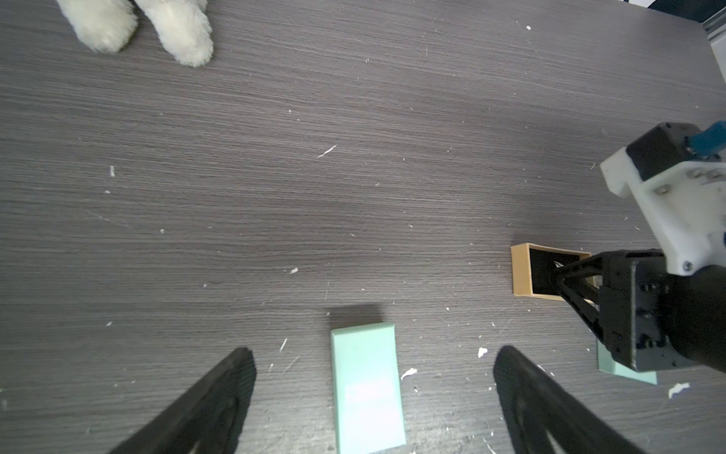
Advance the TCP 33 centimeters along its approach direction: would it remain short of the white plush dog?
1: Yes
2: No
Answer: 2
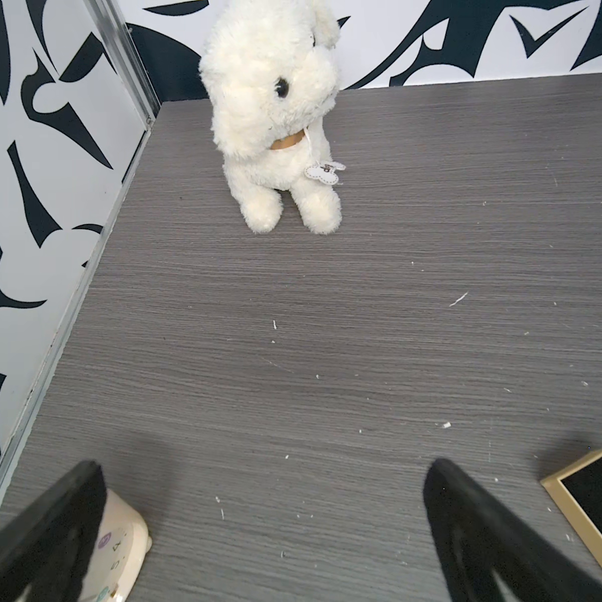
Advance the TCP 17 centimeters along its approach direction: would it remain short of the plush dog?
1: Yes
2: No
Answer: 1
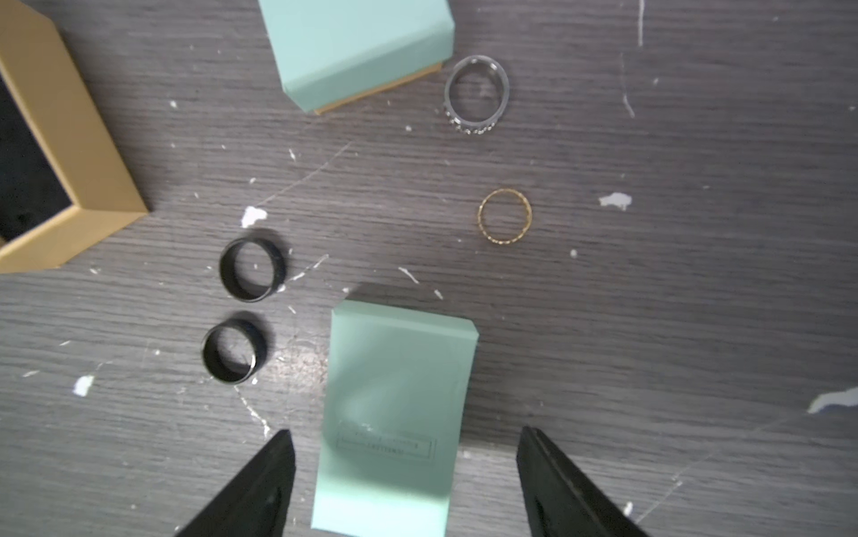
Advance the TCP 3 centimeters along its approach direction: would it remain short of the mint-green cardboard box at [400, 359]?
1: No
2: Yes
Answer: 1
